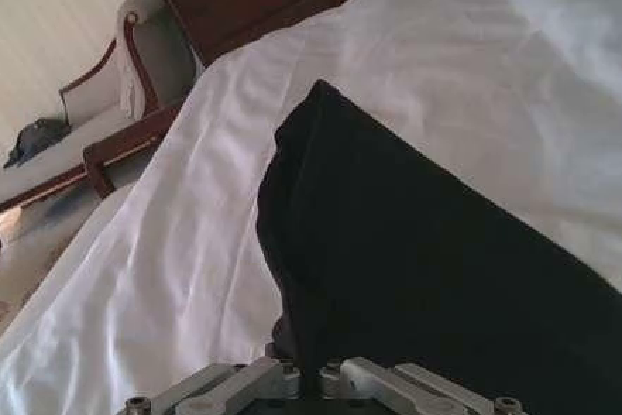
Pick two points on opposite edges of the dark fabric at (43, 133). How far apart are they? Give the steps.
Actual size ≈ 43.7 cm
Opposite edges: (10, 154), (63, 121)
Size in the image = sqrt((63 - 10)^2 + (154 - 121)^2) = 62 px
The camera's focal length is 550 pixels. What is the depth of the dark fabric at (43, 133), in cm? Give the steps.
Distance = focal length * actual size / size in the image = 550 * 43.7 / 62 = 387.7 cm
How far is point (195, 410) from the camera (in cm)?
12.5
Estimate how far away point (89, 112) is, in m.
3.788
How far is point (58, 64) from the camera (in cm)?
377.0
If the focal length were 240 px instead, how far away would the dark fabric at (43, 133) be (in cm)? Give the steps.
Distance = focal length * actual size / size in the image = 240 * 43.7 / 62 = 169.2 cm
